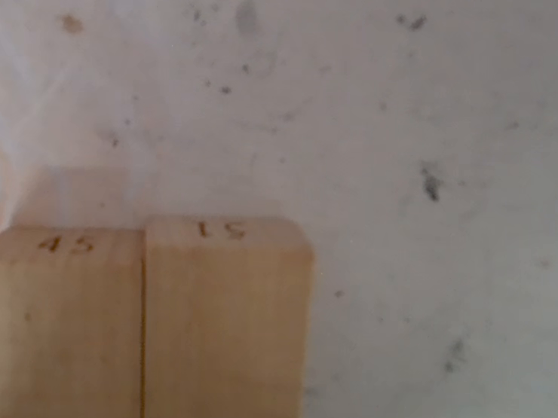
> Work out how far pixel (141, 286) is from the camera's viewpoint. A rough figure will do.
3 in.
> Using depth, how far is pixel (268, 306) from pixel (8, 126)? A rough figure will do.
2 in.
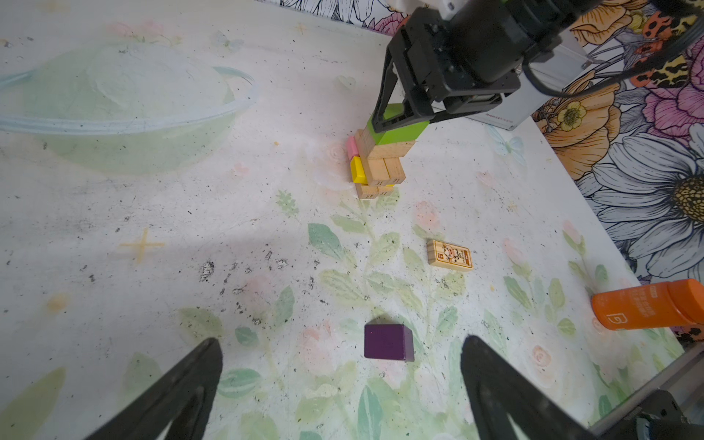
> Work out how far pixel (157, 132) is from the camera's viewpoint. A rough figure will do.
11 in.
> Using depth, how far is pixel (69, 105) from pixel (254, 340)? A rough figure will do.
12 in.
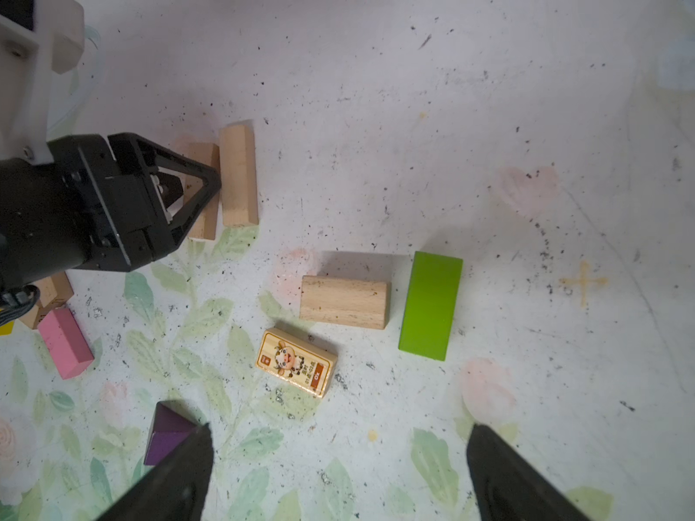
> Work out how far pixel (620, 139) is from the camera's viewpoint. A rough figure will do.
7 in.
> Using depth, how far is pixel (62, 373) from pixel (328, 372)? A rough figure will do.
11 in.
